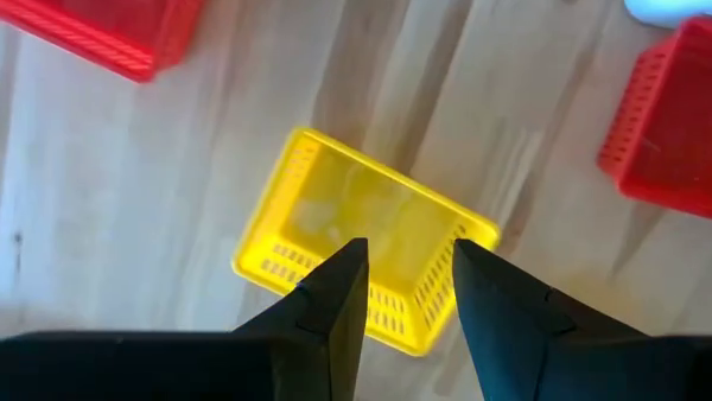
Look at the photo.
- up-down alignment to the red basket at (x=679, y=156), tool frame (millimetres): 21 down
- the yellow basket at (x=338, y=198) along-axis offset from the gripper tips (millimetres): 193
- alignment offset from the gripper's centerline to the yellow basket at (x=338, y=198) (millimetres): 46 to the left; 57 down
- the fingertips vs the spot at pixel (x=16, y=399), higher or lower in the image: higher
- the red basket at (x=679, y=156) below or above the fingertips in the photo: above
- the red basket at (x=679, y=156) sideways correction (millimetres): 223 to the right
